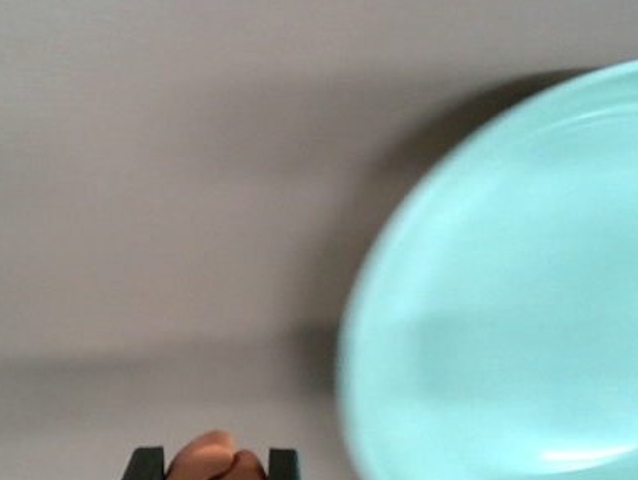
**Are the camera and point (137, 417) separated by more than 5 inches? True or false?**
True

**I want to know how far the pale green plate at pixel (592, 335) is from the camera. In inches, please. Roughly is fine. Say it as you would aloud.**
Ten inches

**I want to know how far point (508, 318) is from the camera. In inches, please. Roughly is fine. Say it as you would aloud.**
Nine inches

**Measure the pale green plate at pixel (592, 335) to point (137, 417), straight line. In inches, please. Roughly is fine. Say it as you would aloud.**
Seven inches

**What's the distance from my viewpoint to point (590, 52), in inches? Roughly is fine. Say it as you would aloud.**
Nine inches

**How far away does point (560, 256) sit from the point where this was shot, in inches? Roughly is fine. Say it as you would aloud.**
Nine inches

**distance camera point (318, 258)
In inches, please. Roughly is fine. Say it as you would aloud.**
Nine inches

